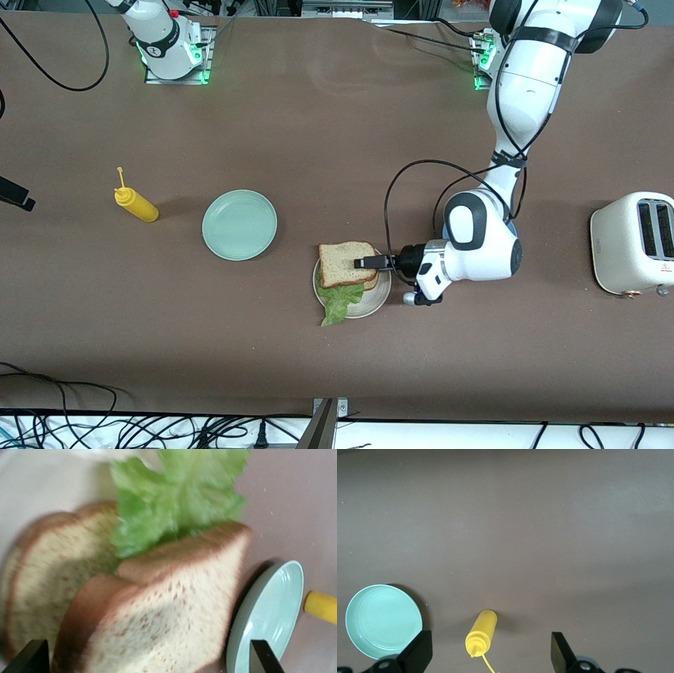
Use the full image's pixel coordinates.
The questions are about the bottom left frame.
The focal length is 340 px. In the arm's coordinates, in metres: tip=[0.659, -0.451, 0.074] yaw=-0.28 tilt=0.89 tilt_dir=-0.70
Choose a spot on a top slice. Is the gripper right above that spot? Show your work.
Top slice: at (151, 642)
Going straight down, the gripper lands at: (143, 641)
Error right in the image ≈ 0.006 m
Error up in the image ≈ -0.005 m
Image right, in the arm's axes = (cos(yaw), sin(yaw)) = (cos(-0.28), sin(-0.28)) = (0.961, -0.276)
Image up, in the arm's axes = (-sin(yaw), cos(yaw)) = (0.276, 0.961)
Move = error right * image right + error up * image up = 0.006 * (0.961, -0.276) + (-0.005) * (0.276, 0.961) = (0.004, -0.006) m
Target = tip + move = (0.659, -0.451) + (0.004, -0.006) = (0.663, -0.457) m
Length of the move = sqrt(0.004^2 + (-0.006)^2) = 0.007 m
Lined up (within 0.02 m)? 0.007 < 0.02, so yes
